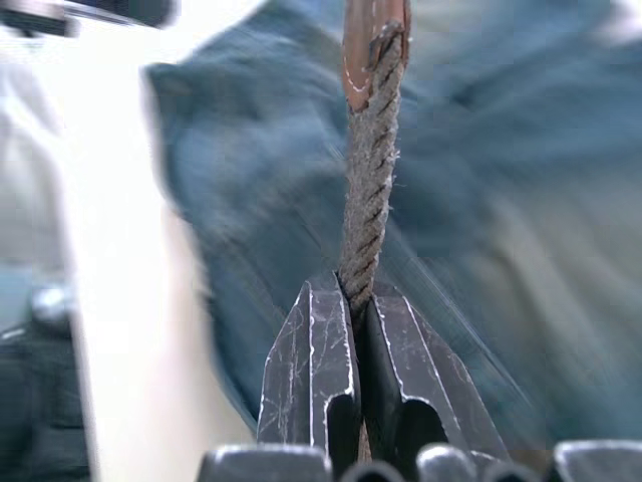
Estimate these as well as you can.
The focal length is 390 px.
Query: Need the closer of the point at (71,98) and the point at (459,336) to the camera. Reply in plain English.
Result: From the camera's viewpoint, the closer of the point at (71,98) and the point at (459,336) is the point at (459,336).
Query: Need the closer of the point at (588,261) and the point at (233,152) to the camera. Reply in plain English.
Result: From the camera's viewpoint, the closer of the point at (588,261) and the point at (233,152) is the point at (588,261).
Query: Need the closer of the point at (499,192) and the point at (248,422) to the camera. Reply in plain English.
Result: From the camera's viewpoint, the closer of the point at (499,192) and the point at (248,422) is the point at (248,422).
